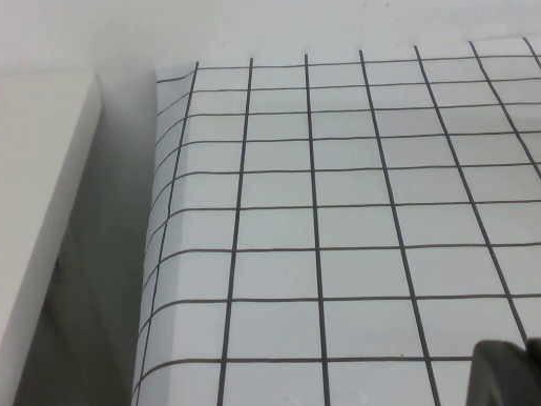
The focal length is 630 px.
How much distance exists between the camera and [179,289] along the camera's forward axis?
1.102 feet

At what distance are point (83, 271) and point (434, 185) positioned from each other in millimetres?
391

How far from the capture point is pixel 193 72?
0.527m

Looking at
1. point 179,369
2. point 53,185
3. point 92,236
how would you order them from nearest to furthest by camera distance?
point 179,369, point 53,185, point 92,236

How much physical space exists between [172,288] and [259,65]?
0.828 feet

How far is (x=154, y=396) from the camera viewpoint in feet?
0.938

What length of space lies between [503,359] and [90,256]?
23.49 inches

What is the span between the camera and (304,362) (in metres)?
0.293

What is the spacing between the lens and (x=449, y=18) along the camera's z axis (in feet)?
1.754

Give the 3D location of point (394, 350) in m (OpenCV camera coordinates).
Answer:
(0.058, 0.069, 0.296)

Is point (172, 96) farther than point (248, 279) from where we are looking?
Yes

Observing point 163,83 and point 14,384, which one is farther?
point 163,83

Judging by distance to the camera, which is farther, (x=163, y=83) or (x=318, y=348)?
(x=163, y=83)

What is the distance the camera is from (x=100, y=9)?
512 mm

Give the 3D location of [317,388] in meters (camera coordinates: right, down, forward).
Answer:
(0.021, 0.083, 0.282)

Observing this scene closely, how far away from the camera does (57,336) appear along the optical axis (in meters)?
0.640

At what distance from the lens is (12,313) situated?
0.329 metres

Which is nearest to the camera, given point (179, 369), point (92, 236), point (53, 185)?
point (179, 369)

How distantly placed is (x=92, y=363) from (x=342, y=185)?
41.3cm

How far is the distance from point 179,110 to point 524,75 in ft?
0.880

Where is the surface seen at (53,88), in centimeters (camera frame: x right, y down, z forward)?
(-17.6, -9.2, 52.0)

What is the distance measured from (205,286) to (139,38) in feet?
0.896

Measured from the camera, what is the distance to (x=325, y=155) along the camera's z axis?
1.395ft
